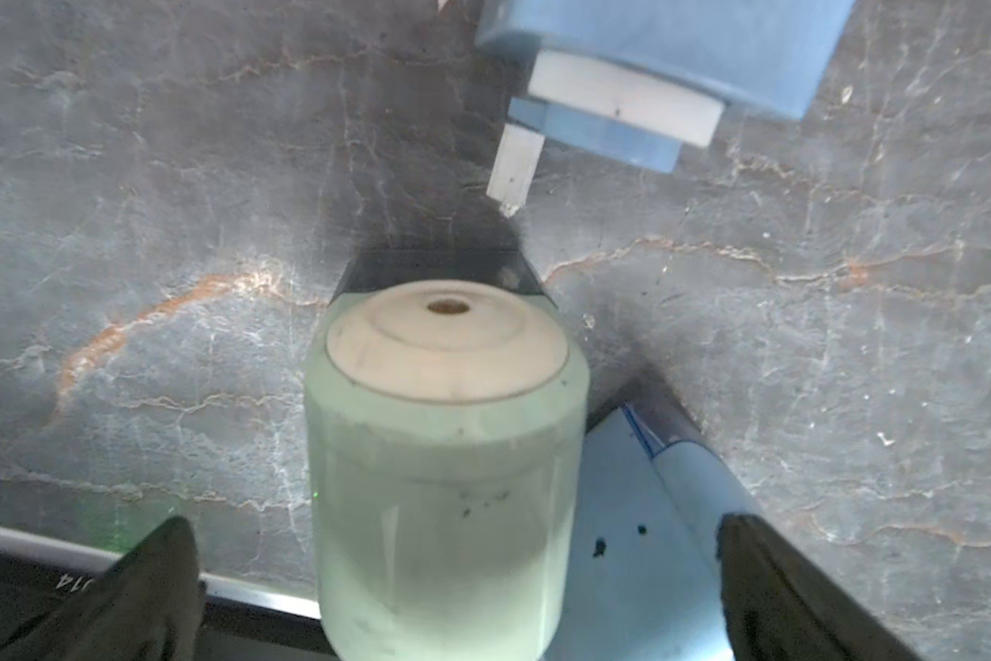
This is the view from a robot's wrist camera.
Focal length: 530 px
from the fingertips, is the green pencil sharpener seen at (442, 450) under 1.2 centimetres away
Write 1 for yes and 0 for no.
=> 0
